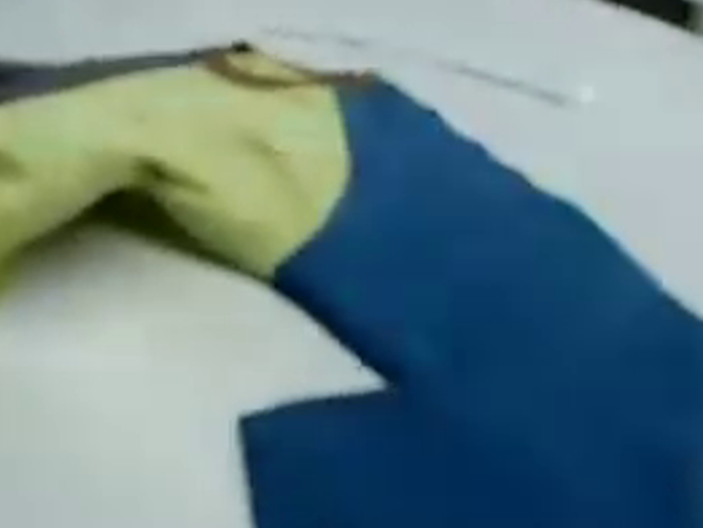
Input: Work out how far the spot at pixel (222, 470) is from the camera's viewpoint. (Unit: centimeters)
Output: 14.7 cm
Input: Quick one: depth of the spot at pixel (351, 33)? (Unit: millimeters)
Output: 492 mm
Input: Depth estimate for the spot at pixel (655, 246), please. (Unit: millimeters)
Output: 248 mm
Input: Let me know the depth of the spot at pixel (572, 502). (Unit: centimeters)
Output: 13.5 cm
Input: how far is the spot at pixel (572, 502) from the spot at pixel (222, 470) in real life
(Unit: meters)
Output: 0.098 m
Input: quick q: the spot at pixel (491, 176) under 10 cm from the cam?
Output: no
